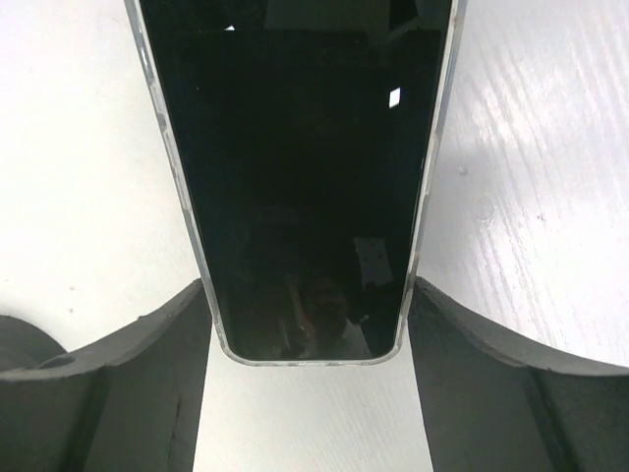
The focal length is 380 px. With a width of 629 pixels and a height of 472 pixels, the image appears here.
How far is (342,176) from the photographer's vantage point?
0.348ft

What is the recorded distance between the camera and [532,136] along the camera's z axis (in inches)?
5.38

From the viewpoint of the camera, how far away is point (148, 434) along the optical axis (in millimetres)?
86

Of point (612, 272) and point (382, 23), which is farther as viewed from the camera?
point (612, 272)

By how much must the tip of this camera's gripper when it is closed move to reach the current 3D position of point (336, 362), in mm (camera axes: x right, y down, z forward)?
(10, 30, 1)

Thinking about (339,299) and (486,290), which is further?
(486,290)

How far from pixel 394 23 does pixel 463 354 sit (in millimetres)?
78

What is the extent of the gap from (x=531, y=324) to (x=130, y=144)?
0.198 m

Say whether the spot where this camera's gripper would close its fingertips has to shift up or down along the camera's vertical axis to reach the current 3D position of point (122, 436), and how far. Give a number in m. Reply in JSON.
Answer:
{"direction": "down", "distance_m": 0.021}

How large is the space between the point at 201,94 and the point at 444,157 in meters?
0.094

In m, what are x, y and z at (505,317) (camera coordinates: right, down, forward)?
(0.080, 0.032, 0.161)

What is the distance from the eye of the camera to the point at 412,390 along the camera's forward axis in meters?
0.185

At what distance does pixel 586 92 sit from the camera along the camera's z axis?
5.05 inches

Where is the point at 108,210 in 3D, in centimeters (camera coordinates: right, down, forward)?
(-10.9, -1.6, 20.0)

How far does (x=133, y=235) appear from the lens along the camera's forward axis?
201 millimetres

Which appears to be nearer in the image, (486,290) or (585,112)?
(585,112)

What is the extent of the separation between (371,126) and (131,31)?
131mm

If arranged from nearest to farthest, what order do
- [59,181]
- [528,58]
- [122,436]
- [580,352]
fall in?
1. [122,436]
2. [528,58]
3. [580,352]
4. [59,181]

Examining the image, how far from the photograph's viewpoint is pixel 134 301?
0.216m

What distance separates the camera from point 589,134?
0.132 meters

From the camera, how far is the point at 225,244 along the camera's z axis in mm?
120

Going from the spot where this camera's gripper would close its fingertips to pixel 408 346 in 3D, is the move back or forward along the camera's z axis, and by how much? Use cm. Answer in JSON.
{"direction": "forward", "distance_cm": 2.9}

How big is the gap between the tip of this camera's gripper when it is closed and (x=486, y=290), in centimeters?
7.4

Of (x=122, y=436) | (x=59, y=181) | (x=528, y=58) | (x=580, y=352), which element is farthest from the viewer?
(x=59, y=181)

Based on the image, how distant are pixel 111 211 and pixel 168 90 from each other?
5.07 inches

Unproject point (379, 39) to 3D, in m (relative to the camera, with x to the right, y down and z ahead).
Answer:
(0.015, -0.046, 0.087)

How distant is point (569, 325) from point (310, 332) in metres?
0.107
